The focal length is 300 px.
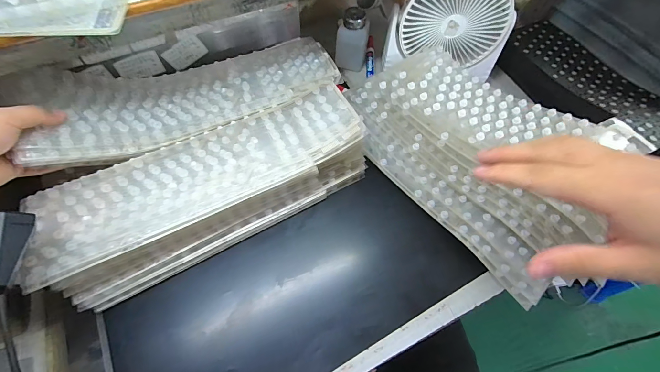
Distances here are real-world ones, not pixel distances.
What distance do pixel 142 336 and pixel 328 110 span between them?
369 millimetres

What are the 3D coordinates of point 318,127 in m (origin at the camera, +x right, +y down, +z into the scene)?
(-0.016, -0.078, 0.410)

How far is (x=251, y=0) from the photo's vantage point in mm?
327

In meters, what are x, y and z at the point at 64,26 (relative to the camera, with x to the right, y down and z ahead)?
(-0.227, -0.136, 0.261)

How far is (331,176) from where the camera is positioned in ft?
1.498

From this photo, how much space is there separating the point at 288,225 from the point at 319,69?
243mm

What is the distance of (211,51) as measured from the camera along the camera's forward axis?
1.628ft

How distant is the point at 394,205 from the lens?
0.466 meters

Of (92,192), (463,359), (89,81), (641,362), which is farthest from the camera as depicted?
(641,362)

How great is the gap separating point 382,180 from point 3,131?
444 mm

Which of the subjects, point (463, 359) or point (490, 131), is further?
point (463, 359)

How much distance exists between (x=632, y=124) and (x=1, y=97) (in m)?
0.828

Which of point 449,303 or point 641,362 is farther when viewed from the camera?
point 641,362

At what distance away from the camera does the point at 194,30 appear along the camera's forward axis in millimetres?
463

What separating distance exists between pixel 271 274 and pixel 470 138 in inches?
12.79

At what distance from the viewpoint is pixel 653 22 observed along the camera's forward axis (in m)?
0.535

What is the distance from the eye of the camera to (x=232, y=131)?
1.354 ft

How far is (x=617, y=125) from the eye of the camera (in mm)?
460

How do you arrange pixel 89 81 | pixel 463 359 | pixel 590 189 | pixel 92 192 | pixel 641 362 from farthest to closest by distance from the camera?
pixel 641 362 > pixel 463 359 > pixel 89 81 > pixel 92 192 > pixel 590 189

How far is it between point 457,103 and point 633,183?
296 millimetres

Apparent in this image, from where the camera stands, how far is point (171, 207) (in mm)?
358

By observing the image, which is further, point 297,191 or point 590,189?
point 297,191

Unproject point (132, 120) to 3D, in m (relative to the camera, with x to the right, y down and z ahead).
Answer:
(-0.261, -0.086, 0.401)
